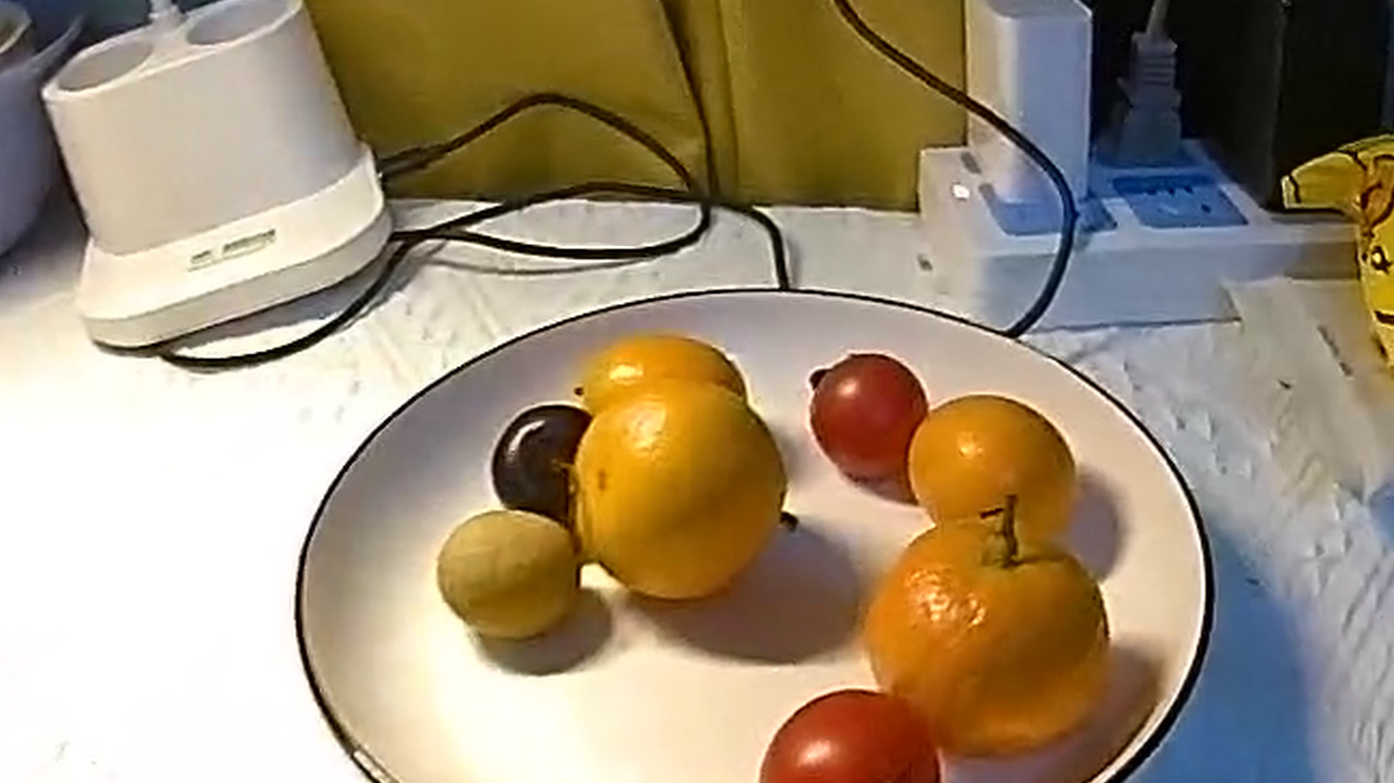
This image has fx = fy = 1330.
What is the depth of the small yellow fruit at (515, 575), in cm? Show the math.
True span ≈ 2.8 cm
Opposite edges: (436, 575), (580, 575)
Span in the image = 580 - 436 = 144 px
Depth = focal length · true span / span in the image = 1330 · 2.8 / 144 = 25.9 cm
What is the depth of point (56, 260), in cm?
45.1
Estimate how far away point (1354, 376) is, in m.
0.274
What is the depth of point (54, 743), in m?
0.269
